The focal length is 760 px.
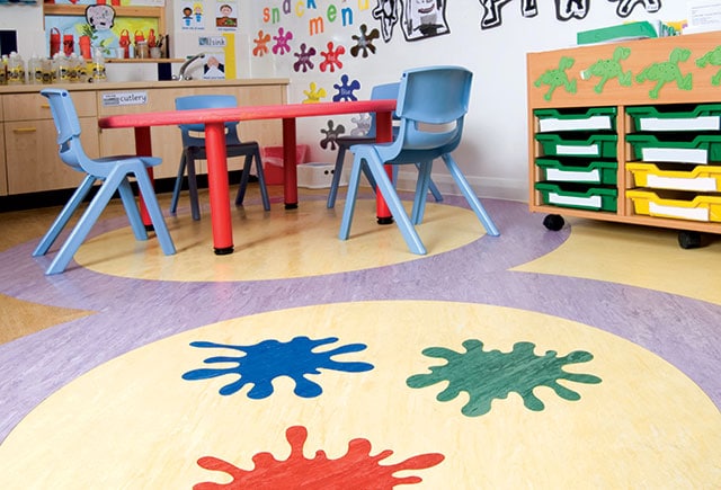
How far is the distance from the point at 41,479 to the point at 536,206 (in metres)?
2.64

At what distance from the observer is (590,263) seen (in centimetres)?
284

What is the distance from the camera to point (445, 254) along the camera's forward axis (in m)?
3.08

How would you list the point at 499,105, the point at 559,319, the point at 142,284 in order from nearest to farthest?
the point at 559,319 < the point at 142,284 < the point at 499,105

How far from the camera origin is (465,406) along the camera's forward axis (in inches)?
62.4

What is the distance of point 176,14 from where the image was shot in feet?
20.0

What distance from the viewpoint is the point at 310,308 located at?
2373 mm

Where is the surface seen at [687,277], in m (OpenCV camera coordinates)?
(1.10, 0.11, 2.57)

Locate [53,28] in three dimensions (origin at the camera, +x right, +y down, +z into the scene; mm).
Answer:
(-2219, -1563, 5500)

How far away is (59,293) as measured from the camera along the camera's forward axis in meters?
2.69

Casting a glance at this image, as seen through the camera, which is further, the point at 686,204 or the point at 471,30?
the point at 471,30

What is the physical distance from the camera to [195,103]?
450 cm

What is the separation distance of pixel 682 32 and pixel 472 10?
1629 millimetres

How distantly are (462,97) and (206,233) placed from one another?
142cm

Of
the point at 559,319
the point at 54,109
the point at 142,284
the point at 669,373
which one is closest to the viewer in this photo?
the point at 669,373

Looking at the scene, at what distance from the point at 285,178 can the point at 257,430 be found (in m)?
3.07

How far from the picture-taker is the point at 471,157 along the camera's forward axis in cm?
481

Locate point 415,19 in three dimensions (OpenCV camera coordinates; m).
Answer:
(0.36, -1.48, 5.01)

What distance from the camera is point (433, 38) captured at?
4.91 metres

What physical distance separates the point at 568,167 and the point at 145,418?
231cm

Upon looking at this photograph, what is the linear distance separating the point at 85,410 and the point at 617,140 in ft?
7.80

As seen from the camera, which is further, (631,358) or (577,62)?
(577,62)

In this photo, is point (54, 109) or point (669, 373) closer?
point (669, 373)
